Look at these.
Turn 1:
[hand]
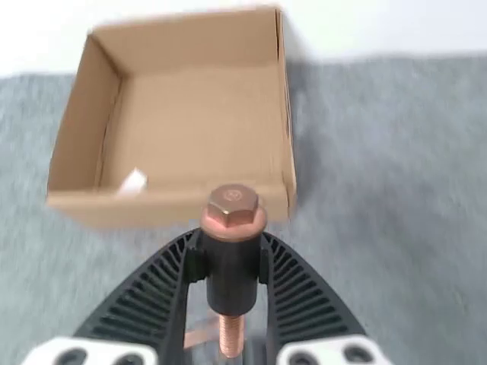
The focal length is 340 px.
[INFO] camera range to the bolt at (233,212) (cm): 10.1
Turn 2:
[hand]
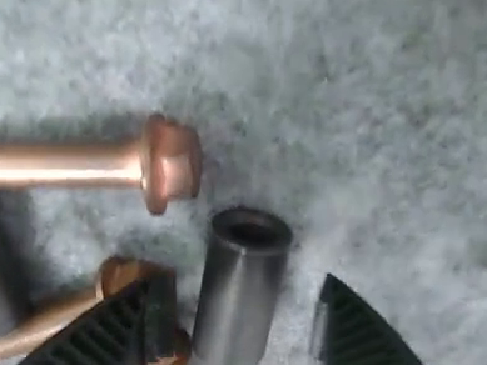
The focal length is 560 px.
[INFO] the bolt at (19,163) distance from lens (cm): 11.2
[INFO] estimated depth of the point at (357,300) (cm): 12.0
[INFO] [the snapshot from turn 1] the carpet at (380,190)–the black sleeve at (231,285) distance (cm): 23.0
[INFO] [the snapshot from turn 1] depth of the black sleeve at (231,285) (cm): 11.9
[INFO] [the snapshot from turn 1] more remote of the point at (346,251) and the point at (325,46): point at (325,46)
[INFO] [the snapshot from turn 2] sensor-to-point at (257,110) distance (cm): 12.0
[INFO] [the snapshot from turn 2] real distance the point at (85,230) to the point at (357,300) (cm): 6.4
